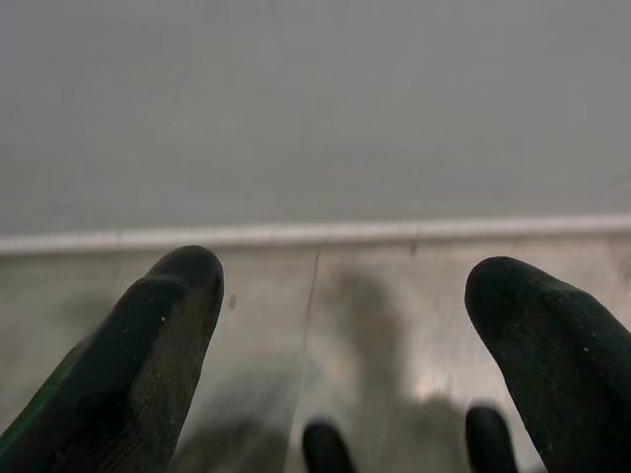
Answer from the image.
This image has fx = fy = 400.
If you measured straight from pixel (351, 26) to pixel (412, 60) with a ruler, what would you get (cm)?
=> 6.2 centimeters
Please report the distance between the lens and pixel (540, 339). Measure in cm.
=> 7.5 centimeters
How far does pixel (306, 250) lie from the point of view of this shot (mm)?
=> 727 millimeters
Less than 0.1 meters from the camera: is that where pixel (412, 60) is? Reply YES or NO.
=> NO
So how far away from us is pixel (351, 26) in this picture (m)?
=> 0.284 meters
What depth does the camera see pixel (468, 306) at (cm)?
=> 10.4 centimeters
